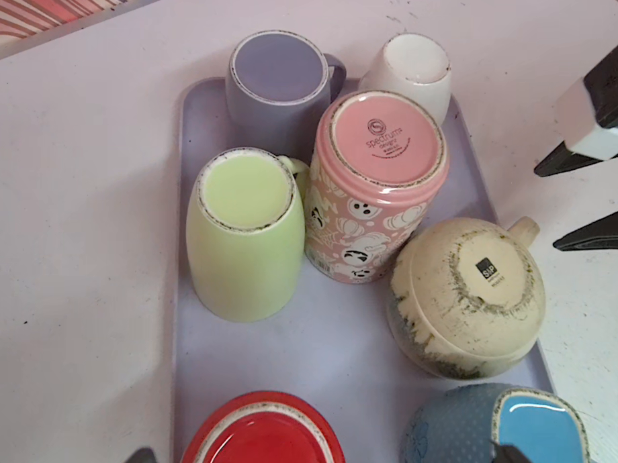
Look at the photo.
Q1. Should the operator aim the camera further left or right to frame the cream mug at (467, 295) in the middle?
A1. right

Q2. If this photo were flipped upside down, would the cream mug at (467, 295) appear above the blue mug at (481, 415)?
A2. no

